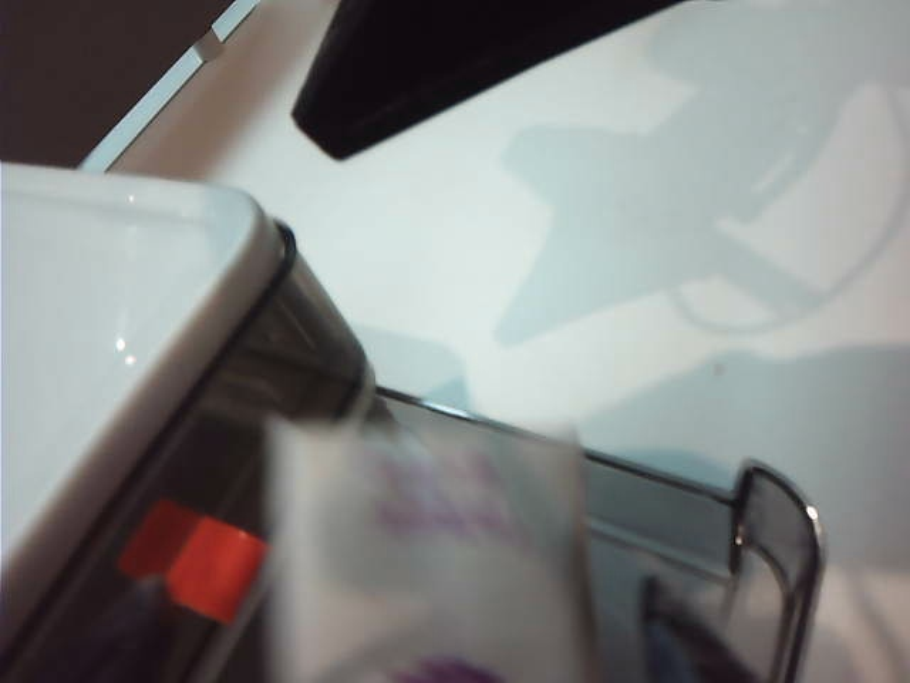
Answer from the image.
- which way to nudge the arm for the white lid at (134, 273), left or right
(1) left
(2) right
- (1) left
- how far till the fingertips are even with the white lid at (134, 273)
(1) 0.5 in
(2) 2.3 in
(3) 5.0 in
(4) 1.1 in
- (2) 2.3 in
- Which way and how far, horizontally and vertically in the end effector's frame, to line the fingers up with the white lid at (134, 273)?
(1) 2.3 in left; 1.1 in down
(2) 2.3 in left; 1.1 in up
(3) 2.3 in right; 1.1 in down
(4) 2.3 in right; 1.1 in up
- (2) 2.3 in left; 1.1 in up
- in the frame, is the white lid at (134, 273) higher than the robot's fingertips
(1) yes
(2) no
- (1) yes
